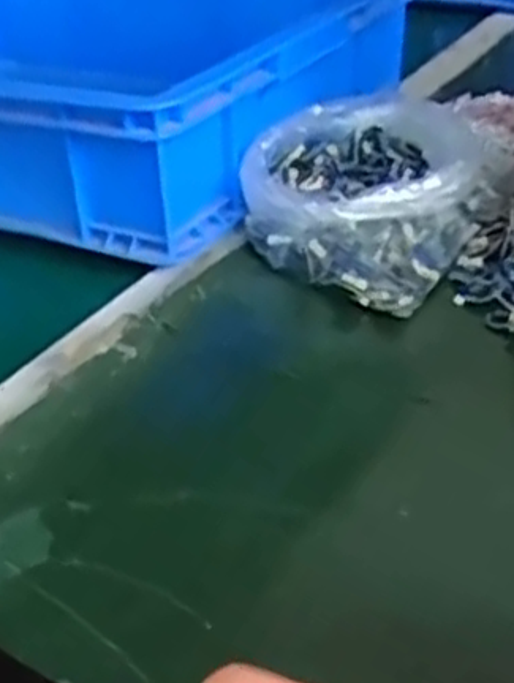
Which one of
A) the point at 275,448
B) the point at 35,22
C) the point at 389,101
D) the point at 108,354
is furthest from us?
the point at 35,22

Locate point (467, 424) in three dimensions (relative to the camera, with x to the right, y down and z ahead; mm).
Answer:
(120, 48, 575)

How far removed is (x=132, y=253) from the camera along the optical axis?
73.2 centimetres

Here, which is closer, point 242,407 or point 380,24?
point 242,407

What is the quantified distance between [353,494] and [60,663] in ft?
0.576

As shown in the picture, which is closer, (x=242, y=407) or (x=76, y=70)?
(x=242, y=407)

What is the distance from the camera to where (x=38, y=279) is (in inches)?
33.51

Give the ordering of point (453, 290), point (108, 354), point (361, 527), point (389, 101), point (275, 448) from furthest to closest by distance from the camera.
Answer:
point (389, 101) → point (453, 290) → point (108, 354) → point (275, 448) → point (361, 527)

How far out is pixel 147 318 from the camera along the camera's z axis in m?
0.651

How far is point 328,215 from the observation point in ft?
2.290

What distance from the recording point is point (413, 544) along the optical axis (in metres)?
0.482

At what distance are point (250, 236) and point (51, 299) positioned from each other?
8.29 inches

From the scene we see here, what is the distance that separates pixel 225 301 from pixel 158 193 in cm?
8.7

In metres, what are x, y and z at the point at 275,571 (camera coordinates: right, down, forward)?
(0.009, 0.108, 0.462)

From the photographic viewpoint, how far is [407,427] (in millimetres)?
571

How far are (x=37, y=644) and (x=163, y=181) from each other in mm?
367

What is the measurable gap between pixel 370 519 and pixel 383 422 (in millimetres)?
93

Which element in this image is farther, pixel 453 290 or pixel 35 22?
pixel 35 22

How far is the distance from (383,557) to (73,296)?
454mm

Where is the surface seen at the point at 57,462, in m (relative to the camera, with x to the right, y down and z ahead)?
(-0.108, 0.065, 0.536)

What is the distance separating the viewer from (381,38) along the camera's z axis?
962 millimetres

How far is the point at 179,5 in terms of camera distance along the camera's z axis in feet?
3.641

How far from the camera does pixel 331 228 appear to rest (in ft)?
2.314
